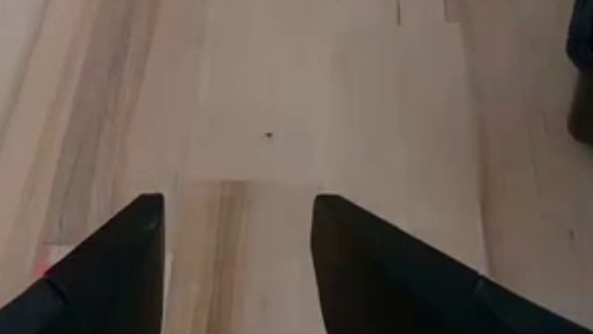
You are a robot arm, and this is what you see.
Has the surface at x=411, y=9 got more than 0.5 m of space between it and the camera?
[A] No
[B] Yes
[A] No
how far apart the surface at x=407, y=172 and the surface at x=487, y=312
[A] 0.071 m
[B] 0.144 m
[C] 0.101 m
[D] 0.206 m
[B] 0.144 m
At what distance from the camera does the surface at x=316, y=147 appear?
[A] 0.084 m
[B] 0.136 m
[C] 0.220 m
[C] 0.220 m
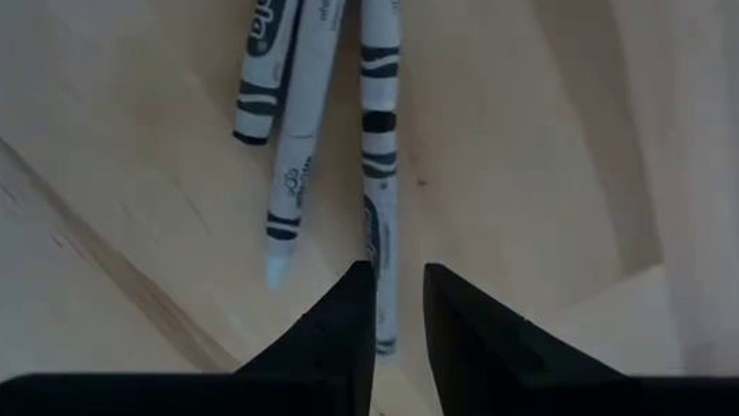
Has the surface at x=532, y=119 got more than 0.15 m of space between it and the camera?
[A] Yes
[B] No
[B] No
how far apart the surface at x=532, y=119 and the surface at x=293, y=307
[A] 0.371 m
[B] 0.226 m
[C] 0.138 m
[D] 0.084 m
[D] 0.084 m
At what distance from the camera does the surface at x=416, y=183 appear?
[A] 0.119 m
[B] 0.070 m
[A] 0.119 m
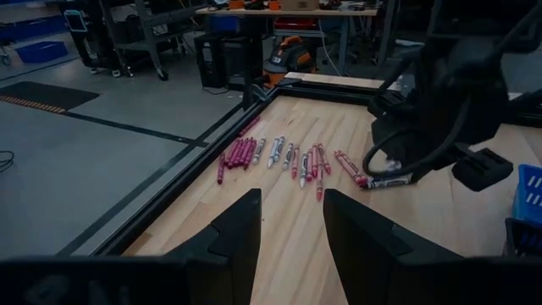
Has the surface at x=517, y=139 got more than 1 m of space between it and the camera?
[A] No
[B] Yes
[A] No
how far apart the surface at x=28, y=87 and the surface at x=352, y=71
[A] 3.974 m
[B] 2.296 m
[A] 3.974 m
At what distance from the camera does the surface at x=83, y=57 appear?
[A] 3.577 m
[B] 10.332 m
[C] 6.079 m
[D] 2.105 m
[A] 3.577 m
